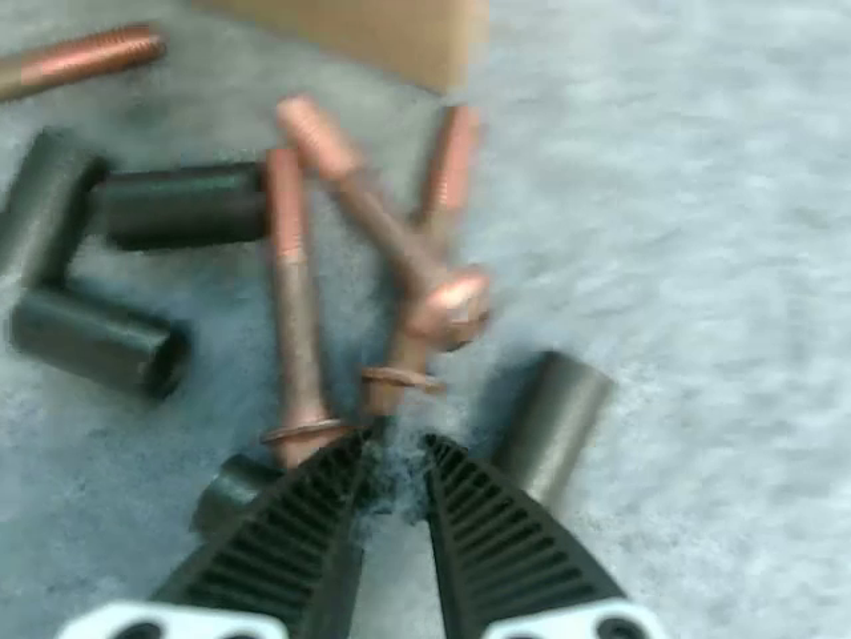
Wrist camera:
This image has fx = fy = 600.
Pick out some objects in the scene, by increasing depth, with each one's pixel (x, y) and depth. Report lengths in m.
- copper bolt: [448, 309], 0.115 m
- black metal cylinder: [539, 451], 0.120 m
- copper bolt: [309, 426], 0.124 m
- black metal cylinder: [241, 478], 0.125 m
- black metal cylinder: [121, 348], 0.125 m
- brown cardboard box: [428, 43], 0.130 m
- black metal cylinder: [180, 208], 0.132 m
- black metal cylinder: [43, 221], 0.134 m
- copper bolt: [446, 192], 0.137 m
- copper bolt: [25, 73], 0.145 m

